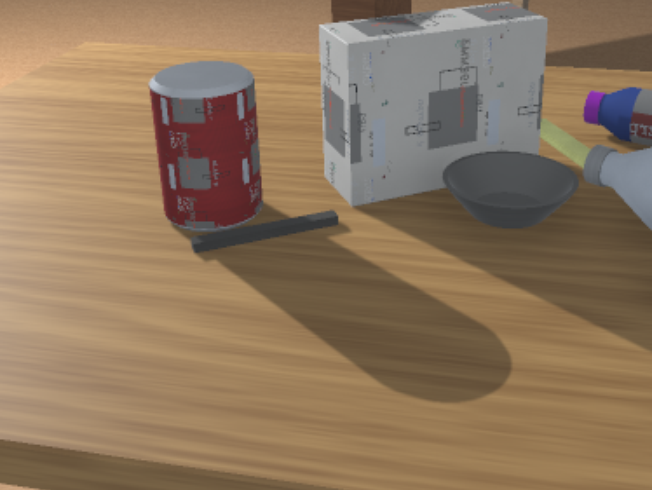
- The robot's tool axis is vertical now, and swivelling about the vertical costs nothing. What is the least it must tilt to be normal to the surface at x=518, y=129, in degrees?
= 90
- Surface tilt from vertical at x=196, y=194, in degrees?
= 0
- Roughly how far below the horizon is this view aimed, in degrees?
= 29
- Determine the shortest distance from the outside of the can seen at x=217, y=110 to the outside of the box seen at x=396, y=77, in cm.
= 6.1
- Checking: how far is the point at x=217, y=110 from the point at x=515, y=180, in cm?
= 24.3
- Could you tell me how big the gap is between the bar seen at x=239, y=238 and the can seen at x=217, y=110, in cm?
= 1.1
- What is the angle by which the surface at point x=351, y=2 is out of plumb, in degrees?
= 0
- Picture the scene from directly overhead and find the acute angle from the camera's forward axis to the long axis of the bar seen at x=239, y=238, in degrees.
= 72
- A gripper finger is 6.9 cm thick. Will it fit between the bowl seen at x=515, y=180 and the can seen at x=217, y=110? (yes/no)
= yes
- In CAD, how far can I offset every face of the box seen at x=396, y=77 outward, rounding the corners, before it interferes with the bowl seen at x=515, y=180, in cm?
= 0.5
